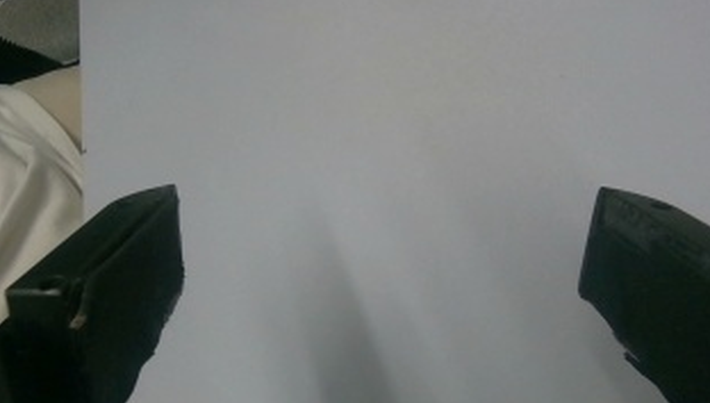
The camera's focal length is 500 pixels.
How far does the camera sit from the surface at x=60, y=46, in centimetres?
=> It's roughly 132.6cm from the lens.
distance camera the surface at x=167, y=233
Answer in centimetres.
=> That's 8.6cm.
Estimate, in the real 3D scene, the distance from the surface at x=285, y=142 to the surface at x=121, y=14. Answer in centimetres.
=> They're about 15.9cm apart.
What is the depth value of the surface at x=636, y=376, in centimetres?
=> It's 14.8cm away.
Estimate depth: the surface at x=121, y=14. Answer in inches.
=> 11.4in from the camera.
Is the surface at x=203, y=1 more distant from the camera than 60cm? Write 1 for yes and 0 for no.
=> 0
